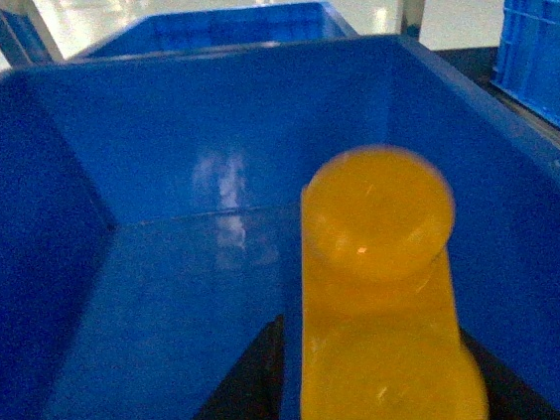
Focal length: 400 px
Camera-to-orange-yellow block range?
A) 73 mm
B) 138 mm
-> A)
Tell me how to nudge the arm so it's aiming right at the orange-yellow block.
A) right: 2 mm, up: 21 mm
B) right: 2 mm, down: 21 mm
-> A)
